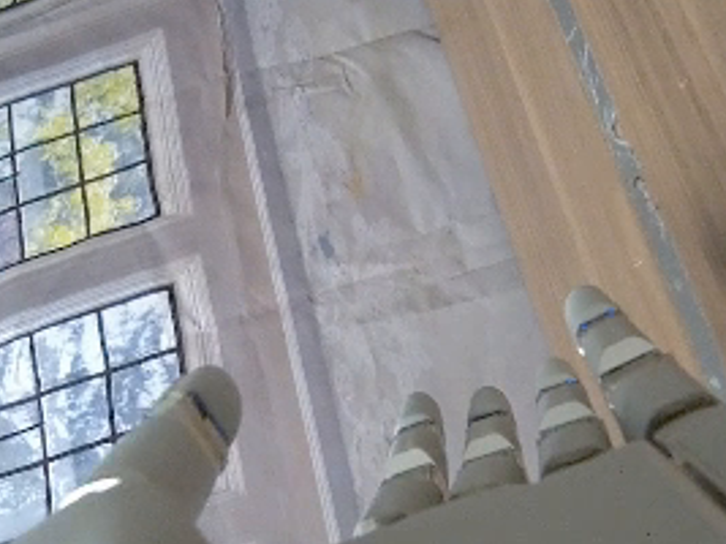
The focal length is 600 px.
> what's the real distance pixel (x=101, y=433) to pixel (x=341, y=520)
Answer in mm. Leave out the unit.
217
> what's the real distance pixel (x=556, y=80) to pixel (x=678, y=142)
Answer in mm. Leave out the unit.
115
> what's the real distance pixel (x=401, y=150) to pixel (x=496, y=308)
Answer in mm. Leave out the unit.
162
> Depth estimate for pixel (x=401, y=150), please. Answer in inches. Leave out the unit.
22.4
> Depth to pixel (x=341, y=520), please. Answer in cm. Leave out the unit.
46.1
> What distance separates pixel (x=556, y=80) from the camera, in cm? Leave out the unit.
31.6
